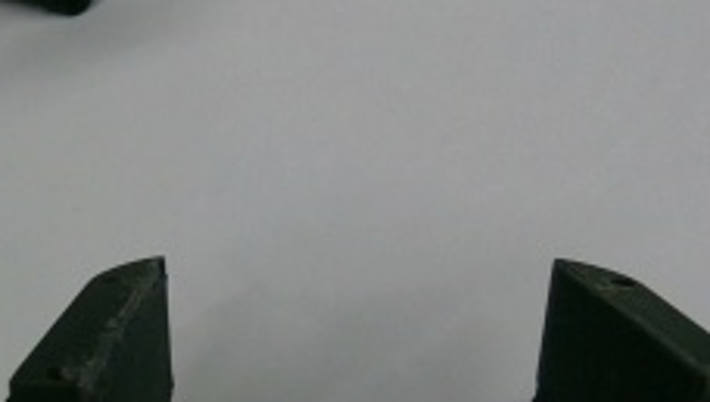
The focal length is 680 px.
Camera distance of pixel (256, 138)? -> 19.5 cm
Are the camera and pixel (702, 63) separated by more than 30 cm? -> nope
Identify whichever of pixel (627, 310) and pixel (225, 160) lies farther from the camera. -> pixel (225, 160)
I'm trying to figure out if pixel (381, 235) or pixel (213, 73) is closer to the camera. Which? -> pixel (381, 235)
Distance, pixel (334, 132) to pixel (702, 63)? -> 11.7 cm
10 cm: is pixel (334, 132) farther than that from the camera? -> yep
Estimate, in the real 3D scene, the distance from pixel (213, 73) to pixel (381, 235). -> 7.7 cm
